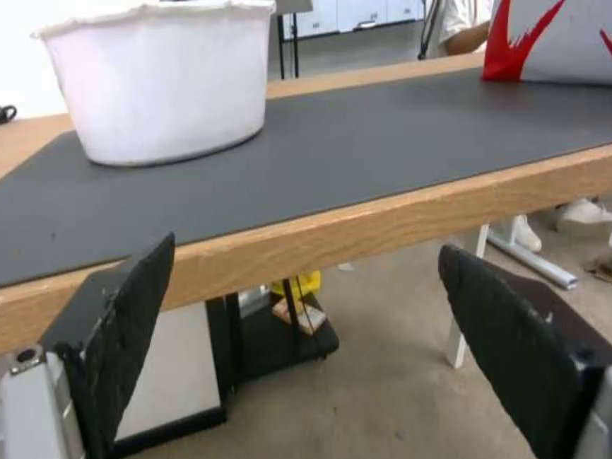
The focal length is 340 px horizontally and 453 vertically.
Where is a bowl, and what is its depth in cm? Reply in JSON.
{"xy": [159, 85], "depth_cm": 28.0}
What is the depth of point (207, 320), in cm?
101.6
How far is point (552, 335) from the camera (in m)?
0.080
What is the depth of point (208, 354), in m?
1.034
